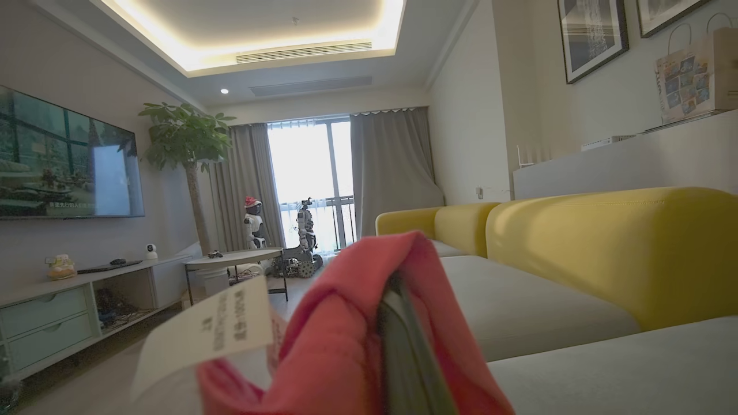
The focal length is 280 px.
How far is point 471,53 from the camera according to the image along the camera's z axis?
97.02 inches

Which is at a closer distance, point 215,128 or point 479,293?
point 479,293

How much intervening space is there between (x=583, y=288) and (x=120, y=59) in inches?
139.81

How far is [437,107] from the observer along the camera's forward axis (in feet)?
11.665

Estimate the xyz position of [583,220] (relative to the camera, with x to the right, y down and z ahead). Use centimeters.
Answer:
(75.3, 5.1, 98.7)

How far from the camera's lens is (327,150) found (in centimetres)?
404.9

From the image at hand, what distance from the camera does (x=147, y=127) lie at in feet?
8.585

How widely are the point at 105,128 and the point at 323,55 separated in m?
2.109

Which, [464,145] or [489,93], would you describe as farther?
[464,145]

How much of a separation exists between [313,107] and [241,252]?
7.326ft

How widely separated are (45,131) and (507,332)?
2561 millimetres

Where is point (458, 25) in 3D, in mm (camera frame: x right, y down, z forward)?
(836, -1672, 2624)

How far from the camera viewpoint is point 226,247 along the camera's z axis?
3.579 meters

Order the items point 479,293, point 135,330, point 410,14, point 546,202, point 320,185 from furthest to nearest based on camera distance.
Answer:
point 320,185, point 410,14, point 135,330, point 546,202, point 479,293

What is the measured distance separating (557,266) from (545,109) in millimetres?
1330

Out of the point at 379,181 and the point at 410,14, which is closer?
the point at 410,14

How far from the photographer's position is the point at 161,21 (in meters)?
2.558

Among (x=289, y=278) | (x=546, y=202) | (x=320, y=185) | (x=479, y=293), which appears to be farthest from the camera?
(x=320, y=185)

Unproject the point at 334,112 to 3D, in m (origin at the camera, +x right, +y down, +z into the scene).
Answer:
(-0.456, -1.290, 3.930)

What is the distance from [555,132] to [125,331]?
3419 millimetres

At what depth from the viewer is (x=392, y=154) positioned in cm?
379.0

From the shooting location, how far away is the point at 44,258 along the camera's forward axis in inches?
62.00

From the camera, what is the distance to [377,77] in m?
3.689
